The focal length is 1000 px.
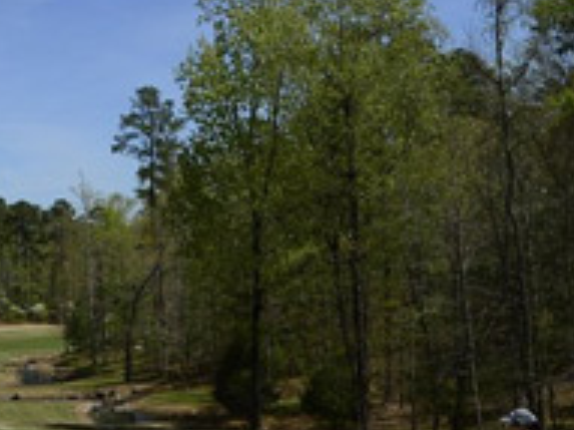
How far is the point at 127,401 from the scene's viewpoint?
187ft

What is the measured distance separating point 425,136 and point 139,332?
4380 cm

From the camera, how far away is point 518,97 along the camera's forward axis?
3547 centimetres

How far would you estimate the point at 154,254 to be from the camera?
79.0 meters

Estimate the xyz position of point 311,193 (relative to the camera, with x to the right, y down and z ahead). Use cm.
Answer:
(80, -76, 3584)

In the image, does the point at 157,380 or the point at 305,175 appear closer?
the point at 305,175

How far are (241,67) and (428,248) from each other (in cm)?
1071

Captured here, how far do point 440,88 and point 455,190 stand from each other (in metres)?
3.82

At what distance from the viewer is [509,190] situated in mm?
33849

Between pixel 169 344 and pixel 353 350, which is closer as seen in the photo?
pixel 353 350

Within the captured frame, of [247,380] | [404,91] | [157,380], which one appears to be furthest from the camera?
[157,380]

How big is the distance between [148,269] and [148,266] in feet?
3.33

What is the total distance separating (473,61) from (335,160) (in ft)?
19.1

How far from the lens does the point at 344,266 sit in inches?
1457

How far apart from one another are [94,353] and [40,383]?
609cm

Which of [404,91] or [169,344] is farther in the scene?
[169,344]

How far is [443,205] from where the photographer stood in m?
38.0

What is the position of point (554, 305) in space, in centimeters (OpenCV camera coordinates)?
(1161, 394, 4502)

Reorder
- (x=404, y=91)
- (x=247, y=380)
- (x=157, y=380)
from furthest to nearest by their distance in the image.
(x=157, y=380)
(x=247, y=380)
(x=404, y=91)

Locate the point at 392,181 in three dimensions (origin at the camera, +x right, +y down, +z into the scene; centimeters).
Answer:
(359, -116, 3516)

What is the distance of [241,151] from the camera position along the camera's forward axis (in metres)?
38.3

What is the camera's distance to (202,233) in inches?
1530

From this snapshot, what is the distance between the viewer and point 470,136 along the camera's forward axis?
40975 millimetres
